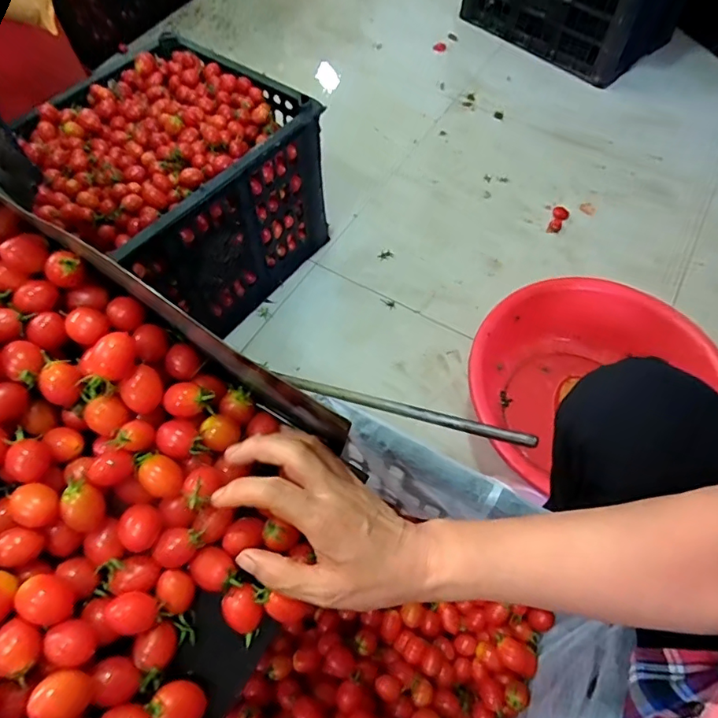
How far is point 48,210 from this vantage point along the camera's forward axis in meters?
0.60

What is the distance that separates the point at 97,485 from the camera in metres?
0.30

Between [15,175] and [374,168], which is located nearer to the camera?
[15,175]

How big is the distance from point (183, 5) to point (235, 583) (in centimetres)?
136.6

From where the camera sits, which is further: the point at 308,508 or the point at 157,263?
the point at 157,263

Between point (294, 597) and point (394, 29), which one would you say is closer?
point (294, 597)

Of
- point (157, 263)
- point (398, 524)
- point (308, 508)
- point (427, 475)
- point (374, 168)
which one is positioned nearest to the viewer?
point (308, 508)

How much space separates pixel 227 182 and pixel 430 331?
0.39 m

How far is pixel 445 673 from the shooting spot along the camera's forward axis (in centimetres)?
51.8

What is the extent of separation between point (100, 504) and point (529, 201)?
0.92 meters

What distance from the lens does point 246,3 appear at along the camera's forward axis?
1212 millimetres

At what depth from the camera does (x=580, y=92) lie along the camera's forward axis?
3.673 feet

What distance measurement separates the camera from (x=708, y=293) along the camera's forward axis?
90.0 cm

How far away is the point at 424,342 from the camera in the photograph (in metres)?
0.83

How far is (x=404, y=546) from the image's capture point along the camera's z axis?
318 mm

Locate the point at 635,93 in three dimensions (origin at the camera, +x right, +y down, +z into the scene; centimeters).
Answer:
(60.9, -58.4, 110.7)

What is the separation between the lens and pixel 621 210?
38.64 inches

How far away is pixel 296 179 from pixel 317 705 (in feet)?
2.21

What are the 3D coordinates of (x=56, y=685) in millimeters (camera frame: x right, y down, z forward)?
(-158, 171, 266)

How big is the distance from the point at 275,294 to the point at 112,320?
0.55 meters

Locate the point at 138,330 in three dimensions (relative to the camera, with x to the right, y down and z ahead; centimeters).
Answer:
(-14.9, -1.9, 34.1)

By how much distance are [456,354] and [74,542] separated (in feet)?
2.06

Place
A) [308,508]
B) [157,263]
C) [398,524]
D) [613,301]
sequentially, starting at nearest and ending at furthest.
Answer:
[308,508]
[398,524]
[157,263]
[613,301]
